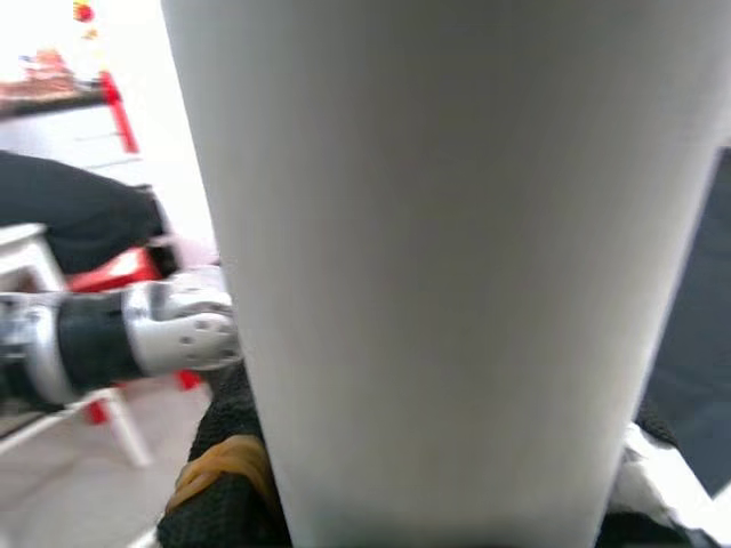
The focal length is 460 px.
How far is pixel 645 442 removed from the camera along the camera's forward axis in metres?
0.06

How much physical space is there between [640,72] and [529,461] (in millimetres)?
43

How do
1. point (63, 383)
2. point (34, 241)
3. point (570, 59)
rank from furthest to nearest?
point (34, 241) > point (63, 383) > point (570, 59)

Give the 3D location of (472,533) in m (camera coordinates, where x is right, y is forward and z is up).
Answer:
(0.014, 0.060, -0.035)

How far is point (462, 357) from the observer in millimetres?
47

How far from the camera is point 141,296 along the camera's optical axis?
9.31 inches

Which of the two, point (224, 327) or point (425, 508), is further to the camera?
point (224, 327)

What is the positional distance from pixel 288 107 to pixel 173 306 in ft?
0.72

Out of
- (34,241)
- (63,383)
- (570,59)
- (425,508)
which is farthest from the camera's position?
(34,241)

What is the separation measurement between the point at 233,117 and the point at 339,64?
0.044 feet

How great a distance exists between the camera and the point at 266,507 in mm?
64

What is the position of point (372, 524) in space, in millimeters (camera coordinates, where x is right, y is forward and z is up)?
(1, 60, -34)

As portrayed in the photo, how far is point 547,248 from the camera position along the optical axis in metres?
0.04

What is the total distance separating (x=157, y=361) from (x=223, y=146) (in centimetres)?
22.5

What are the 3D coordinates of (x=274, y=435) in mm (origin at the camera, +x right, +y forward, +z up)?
(-12, 62, -23)

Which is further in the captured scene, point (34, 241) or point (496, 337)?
point (34, 241)

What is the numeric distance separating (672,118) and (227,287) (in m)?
0.05

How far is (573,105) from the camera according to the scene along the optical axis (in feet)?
0.12

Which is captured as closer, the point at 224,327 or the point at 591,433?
the point at 591,433

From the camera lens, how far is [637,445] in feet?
0.21

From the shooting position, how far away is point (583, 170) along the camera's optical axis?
0.130ft

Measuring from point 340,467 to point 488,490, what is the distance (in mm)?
18

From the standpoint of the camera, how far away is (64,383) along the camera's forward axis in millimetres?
232
